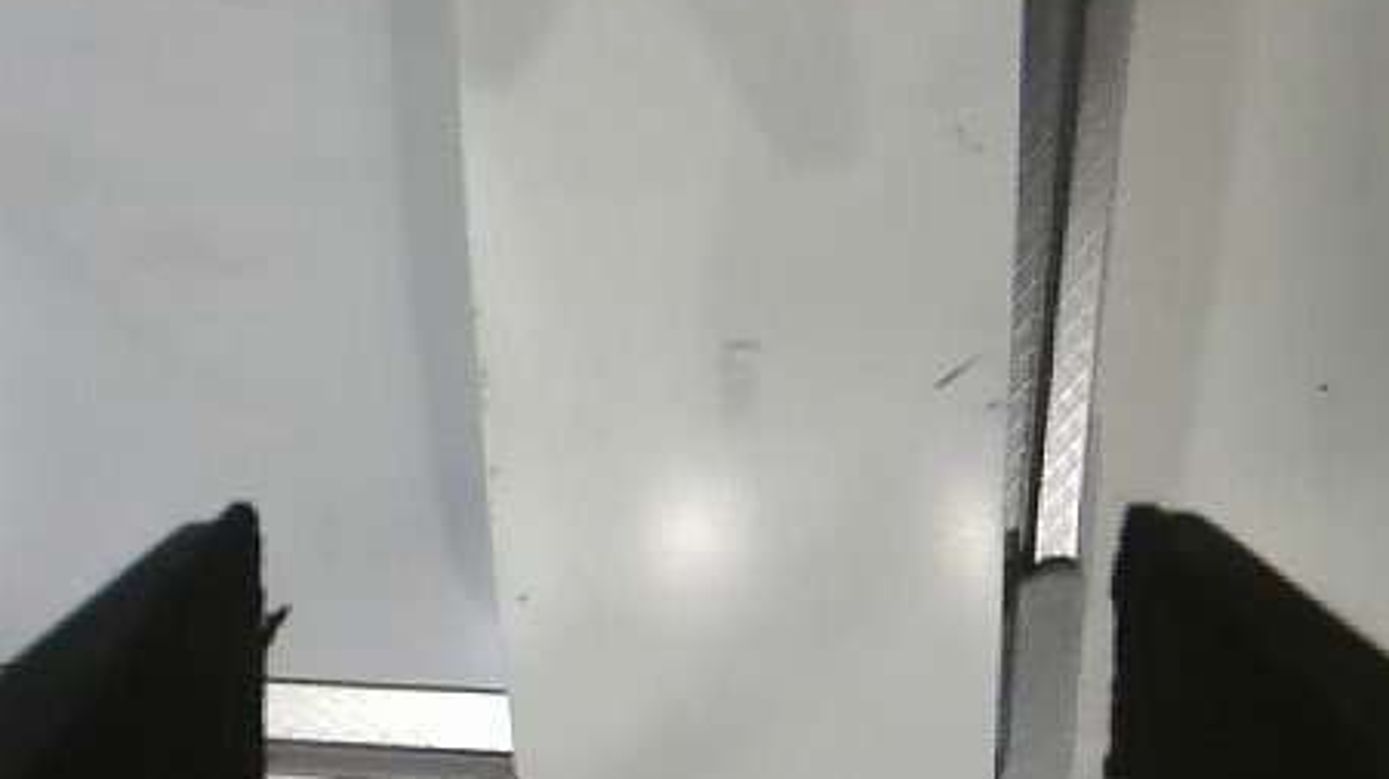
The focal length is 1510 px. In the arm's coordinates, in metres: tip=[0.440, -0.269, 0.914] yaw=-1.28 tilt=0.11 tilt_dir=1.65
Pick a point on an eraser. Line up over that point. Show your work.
Eraser: pixel (743, 343)
Going straight down, the gripper lands at: (724, 324)
Offset right in the picture ≈ 0.003 m
Offset up in the picture ≈ -0.002 m
Picture right, in the arm's axes = (cos(yaw), sin(yaw)) = (cos(-1.28), sin(-1.28)) = (0.287, -0.958)
Picture up, in the arm's axes = (-sin(yaw), cos(yaw)) = (0.958, 0.287)
Move = offset right * picture right + offset up * picture up = 0.003 * (0.287, -0.958) + (-0.002) * (0.958, 0.287) = (-0.001, -0.003) m
Goal = tip + move = (0.440, -0.269) + (-0.001, -0.003) = (0.439, -0.272) m
Length of the move = sqrt((-0.001)^2 + (-0.003)^2) = 0.003 m
Lined up before moving (within 0.02 m)? 0.003 < 0.02, so yes
